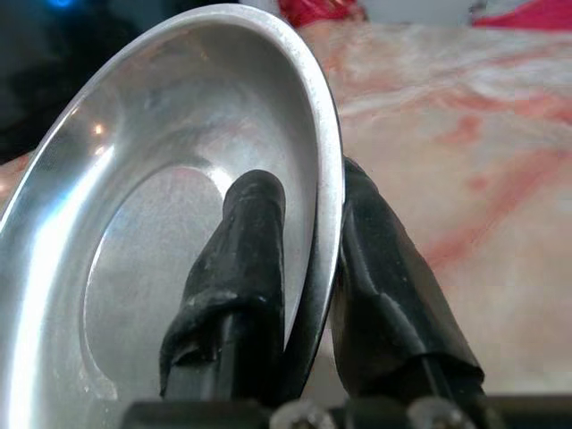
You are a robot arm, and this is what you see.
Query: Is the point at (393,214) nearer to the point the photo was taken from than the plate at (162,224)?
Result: yes
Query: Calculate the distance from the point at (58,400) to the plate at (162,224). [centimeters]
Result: 8.0 centimetres
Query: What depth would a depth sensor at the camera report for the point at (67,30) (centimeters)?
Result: 102.3 centimetres
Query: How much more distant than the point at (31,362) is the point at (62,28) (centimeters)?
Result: 85.8 centimetres
